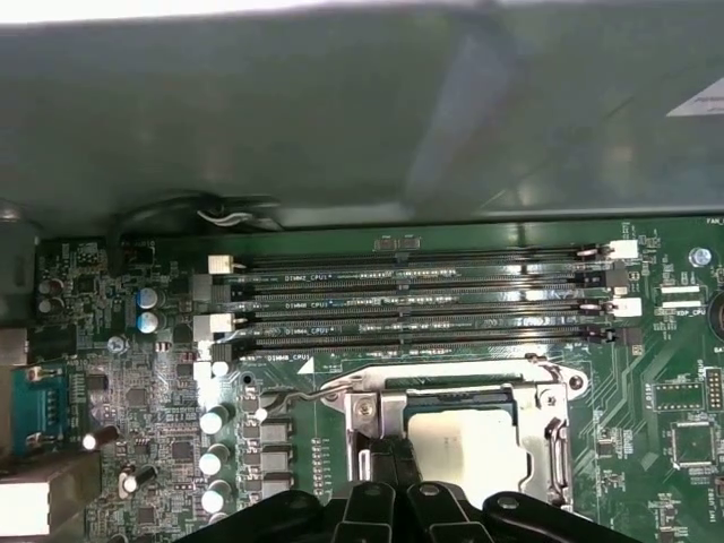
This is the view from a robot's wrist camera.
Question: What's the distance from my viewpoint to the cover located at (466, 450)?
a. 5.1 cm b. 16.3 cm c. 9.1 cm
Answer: b

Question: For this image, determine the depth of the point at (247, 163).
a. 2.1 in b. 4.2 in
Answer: b

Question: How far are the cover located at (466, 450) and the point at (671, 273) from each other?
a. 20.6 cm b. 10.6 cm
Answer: b

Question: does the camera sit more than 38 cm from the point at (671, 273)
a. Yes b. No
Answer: b

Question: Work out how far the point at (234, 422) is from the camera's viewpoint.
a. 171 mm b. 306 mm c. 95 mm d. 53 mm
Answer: a

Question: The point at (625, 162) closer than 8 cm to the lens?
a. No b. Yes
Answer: a

